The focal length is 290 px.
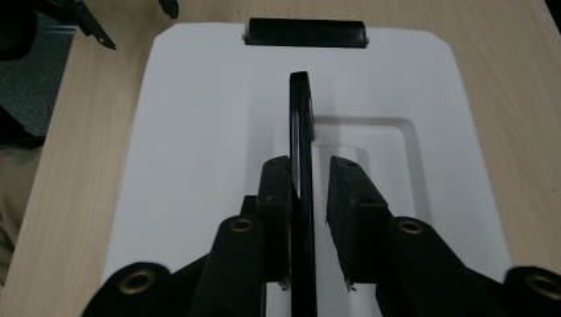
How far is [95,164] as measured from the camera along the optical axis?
279mm

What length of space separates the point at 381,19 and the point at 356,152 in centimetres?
28.7

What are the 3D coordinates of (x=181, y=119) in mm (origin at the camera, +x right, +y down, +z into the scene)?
(-48, -20, 141)

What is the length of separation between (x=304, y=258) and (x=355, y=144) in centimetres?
7.1

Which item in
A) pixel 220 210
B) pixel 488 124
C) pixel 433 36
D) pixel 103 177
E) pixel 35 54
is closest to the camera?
pixel 220 210

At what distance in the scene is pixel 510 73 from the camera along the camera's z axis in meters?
0.341

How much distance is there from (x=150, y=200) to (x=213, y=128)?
0.044m

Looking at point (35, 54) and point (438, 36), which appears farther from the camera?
point (35, 54)

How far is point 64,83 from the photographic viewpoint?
31.0cm

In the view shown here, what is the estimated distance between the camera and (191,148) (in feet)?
0.445

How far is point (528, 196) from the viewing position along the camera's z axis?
28.9 cm

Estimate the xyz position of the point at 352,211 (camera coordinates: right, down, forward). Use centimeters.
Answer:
(1.9, 1.4, 7.5)

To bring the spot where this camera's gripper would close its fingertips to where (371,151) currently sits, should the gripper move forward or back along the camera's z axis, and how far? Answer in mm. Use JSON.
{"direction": "forward", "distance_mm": 30}

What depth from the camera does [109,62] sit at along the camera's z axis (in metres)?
0.320

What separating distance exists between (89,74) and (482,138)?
1.428 ft

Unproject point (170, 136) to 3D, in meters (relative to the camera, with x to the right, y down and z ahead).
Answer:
(-0.052, -0.011, 0.137)

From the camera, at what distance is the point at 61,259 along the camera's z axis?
0.250 meters

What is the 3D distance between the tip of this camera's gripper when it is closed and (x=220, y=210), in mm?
37

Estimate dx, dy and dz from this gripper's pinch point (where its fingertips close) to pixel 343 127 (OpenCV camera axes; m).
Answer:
(0.023, -0.024, 0.034)

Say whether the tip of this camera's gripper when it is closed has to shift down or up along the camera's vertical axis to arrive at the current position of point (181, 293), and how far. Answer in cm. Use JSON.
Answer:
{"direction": "down", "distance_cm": 2.0}

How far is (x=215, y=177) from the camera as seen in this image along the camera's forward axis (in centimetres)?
13.1

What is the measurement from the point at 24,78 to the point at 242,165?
4.367 ft

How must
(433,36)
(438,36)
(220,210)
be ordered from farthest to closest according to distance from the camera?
(438,36) > (433,36) > (220,210)

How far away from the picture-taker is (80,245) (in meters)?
0.254

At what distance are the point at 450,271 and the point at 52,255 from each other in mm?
310

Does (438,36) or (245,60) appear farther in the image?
(438,36)

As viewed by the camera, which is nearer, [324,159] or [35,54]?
[324,159]
